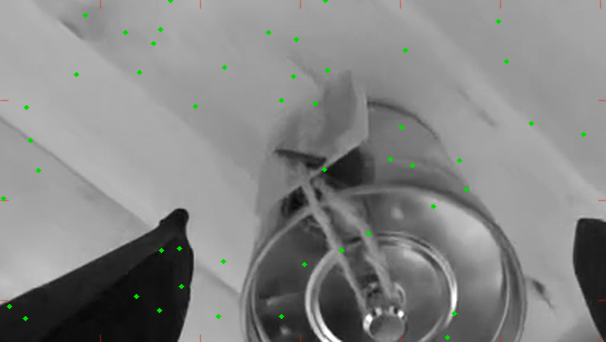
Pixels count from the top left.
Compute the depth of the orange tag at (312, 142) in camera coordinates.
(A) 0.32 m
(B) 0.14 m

B

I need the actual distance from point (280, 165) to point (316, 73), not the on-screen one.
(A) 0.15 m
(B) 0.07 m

B

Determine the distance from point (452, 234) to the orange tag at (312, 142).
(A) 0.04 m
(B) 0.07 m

A

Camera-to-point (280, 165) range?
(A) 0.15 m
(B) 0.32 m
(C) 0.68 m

A

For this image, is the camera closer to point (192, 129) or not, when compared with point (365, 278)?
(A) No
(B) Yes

A

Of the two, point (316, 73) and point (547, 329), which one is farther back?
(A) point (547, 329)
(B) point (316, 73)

A

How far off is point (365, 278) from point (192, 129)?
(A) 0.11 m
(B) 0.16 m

A

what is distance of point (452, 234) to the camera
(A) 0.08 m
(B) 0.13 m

B

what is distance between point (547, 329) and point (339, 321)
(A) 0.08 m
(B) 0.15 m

B

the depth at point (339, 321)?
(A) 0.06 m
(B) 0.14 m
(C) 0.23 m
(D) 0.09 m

B

